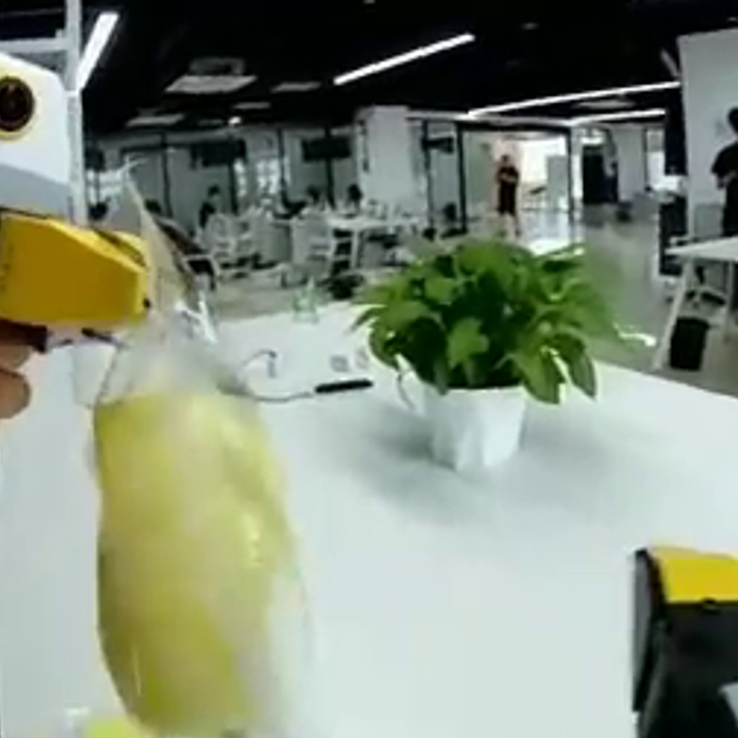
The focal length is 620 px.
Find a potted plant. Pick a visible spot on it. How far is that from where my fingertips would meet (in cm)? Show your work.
Where the fingertips would meet: at (336, 541), depth ≈ 12.8 cm
Potted plant: at (499, 323), depth ≈ 74.1 cm
Forward = object depth - fingertip depth = 74.1 - 12.8 = 61.3 cm
Right of the fingertips ≈ 25.7 cm
Down from the fingertips ≈ -1.3 cm
Straight-line distance = √(forward² + right² + down²) = √(61.3² + 25.7² + (-1.3)²) = 66.5 cm
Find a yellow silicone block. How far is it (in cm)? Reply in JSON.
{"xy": [194, 522], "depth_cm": 11.8}
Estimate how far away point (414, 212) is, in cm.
578.4
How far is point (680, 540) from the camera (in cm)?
54.9
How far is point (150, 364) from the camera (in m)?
0.138
